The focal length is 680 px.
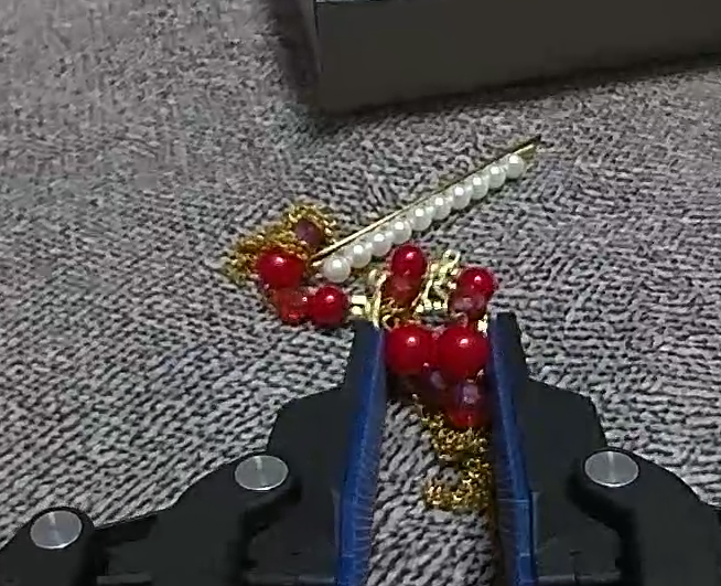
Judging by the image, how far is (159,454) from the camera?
12.0 centimetres

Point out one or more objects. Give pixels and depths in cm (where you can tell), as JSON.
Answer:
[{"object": "red-bead gold chain", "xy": [429, 347]}, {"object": "pearl pin", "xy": [440, 205], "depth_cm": 15.1}, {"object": "grey tray", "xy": [638, 16], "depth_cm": 16.0}]

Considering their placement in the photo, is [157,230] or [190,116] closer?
[157,230]

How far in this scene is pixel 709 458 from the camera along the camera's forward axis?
0.11 meters

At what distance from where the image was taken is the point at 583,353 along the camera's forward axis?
0.426 ft

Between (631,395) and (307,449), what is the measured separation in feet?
0.22

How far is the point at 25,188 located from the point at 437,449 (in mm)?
124

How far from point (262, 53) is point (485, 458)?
13.7cm

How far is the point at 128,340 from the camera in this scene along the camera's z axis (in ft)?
0.45

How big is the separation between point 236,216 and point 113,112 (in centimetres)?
5.9

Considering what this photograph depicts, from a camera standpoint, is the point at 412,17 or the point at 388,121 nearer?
the point at 412,17

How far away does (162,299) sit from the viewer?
14.3cm

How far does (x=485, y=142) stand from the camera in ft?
0.54

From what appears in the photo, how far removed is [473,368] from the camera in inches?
4.62

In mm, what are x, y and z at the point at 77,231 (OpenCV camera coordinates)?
(-69, -13, 155)

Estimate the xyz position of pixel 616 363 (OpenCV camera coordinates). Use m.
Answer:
(0.050, 0.015, 0.128)

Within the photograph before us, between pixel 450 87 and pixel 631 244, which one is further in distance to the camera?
pixel 450 87

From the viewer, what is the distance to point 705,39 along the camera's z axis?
0.17m
